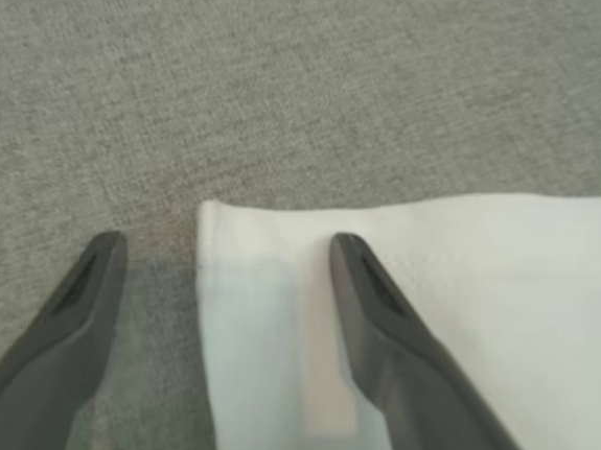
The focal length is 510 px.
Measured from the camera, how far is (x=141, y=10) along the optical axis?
114mm

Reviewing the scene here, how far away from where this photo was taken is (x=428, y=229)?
0.108 metres

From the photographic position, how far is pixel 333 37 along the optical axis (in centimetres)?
12.0

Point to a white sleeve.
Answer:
[537,331]

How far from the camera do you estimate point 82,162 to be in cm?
9.8

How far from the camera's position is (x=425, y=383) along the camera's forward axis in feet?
0.237

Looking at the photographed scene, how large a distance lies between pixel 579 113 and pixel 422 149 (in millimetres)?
39

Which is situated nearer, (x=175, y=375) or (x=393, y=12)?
(x=175, y=375)

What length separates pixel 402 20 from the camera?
0.125 meters

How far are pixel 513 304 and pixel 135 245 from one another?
0.074 metres

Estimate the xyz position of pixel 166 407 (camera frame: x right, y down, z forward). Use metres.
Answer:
(-0.023, 0.033, 0.088)

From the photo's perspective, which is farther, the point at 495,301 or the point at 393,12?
the point at 393,12

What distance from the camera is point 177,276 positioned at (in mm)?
95

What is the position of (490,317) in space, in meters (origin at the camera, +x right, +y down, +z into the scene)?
(0.036, 0.018, 0.104)

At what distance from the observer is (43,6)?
0.361 ft

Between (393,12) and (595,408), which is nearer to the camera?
(595,408)

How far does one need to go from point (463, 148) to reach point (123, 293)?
0.078 metres

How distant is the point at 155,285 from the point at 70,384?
26 millimetres
